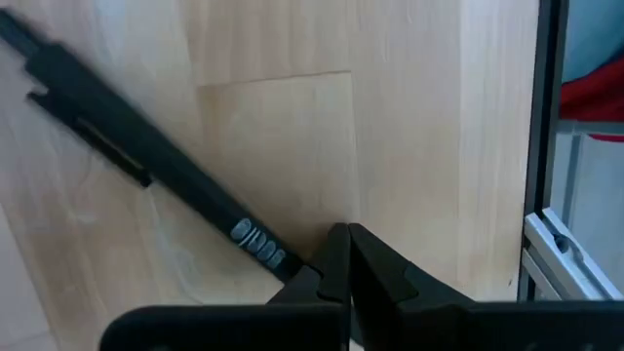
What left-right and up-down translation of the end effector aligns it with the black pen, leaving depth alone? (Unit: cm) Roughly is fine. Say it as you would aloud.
left: five centimetres, up: three centimetres
